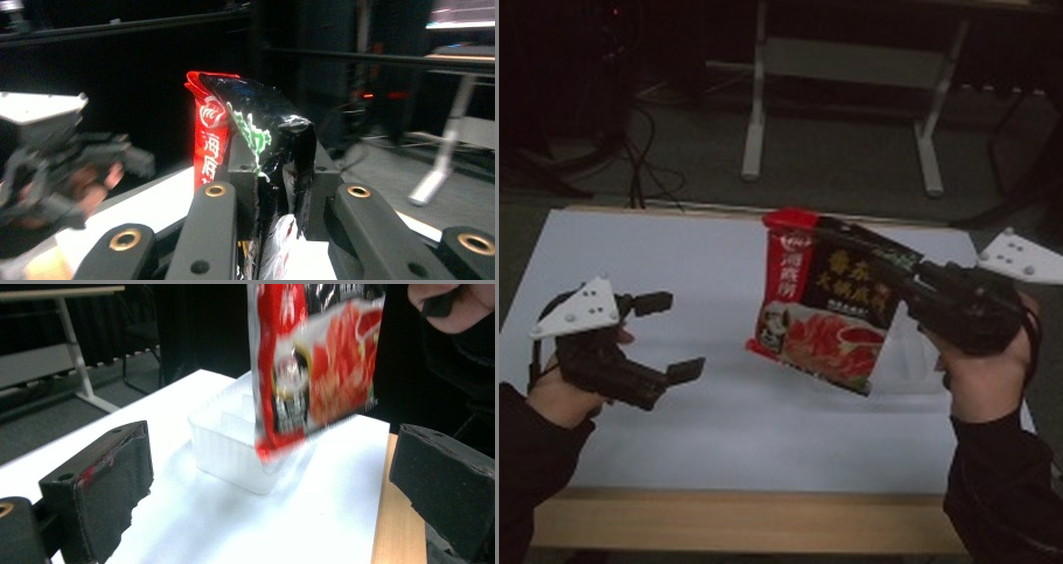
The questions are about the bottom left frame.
### Between pixel (313, 533) and pixel (156, 389), which is further from where the shot was taken?
A) pixel (313, 533)
B) pixel (156, 389)
B)

### For pixel (79, 299) and pixel (234, 396), how much farther from the camera is the first?
A) 0.94 m
B) 0.58 m
C) 1.52 m
C)

### Is pixel (113, 337) less than 4.5 m away from where the picture was taken?
A) No
B) Yes
B)

